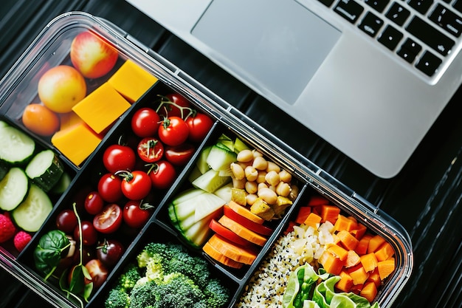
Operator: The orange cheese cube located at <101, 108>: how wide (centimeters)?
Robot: 3.8 centimetres wide.
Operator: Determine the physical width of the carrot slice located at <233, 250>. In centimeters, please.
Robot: Something like 3.9 centimetres.
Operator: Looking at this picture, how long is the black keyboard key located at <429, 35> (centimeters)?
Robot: About 3.7 centimetres, I think.
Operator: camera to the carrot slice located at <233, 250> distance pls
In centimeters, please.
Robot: Somewhere near 61.6 centimetres.
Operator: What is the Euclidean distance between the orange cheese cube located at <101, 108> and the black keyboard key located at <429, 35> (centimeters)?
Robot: ~26.1 centimetres
